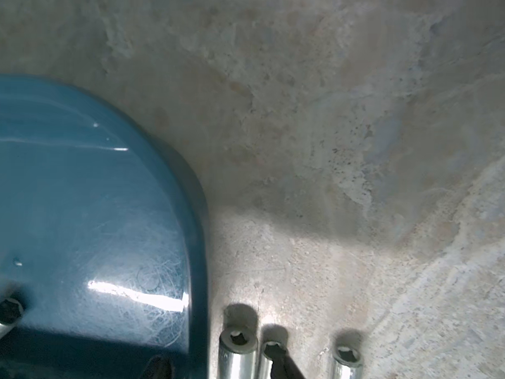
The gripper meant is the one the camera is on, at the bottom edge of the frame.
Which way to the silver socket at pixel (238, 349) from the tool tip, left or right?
Right.

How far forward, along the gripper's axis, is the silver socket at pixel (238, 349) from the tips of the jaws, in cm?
Approx. 3.2 cm.

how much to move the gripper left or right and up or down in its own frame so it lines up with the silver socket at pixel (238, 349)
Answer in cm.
Right: 1.0 cm, then down: 2.9 cm.

